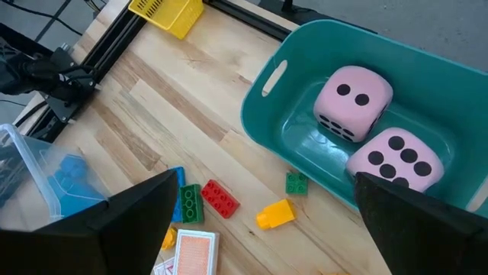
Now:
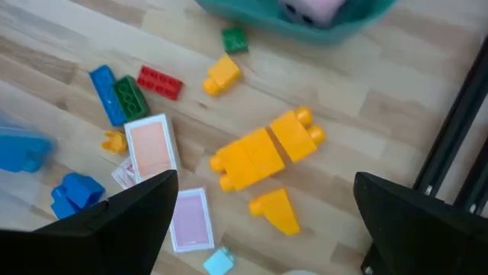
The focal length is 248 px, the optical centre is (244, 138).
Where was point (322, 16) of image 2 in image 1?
hidden
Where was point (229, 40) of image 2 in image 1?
[291, 183]
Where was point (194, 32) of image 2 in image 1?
[263, 162]
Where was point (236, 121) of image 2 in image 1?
[279, 261]
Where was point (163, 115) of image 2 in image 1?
[213, 234]
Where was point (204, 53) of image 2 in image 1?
[266, 185]
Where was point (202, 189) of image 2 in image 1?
out of view
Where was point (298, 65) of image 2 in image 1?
[354, 228]
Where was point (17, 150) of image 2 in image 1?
hidden
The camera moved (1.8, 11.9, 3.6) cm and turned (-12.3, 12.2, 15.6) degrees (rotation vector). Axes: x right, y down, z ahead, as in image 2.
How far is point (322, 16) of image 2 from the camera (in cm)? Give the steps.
Same point in image 1: hidden, so can't triangulate
Estimated depth ≈ 29.3 cm
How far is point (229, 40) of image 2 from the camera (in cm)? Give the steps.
Same point in image 1: (291, 183)
Lens distortion: small
With the camera's turn undone = (291, 183) rotated by (12.3, -12.2, -15.6) degrees = (241, 123)
Parallax in y = 123 − 40 = 83 px
Pixels from centre = 123 − 138 = -15 px
Depth = (focal length × move down − pixels from centre × move ahead) / parallax = (248 × 11.9 − (-15) × 3.6) / 83 = (2951.2 − (-54)) / 83 = 3005.2 / 83 = 36.2 cm
